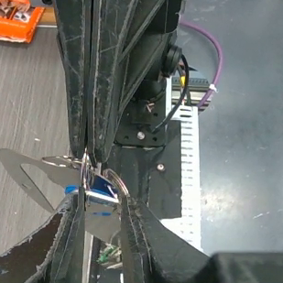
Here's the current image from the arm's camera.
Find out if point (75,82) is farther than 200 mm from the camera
No
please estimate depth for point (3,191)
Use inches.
About 18.7 in
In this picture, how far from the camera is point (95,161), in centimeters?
About 13.8 cm
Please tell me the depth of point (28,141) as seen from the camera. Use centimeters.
About 51.0 cm
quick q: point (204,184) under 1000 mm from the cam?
Yes
